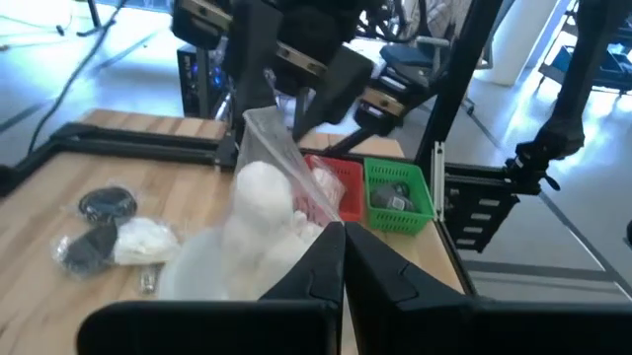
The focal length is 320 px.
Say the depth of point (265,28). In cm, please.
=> 19.5 centimetres
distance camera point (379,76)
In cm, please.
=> 23.3 centimetres
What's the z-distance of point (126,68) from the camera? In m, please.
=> 3.033 metres
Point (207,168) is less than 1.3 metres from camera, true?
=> yep
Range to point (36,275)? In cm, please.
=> 40.7 centimetres
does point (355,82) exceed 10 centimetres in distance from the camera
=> yep
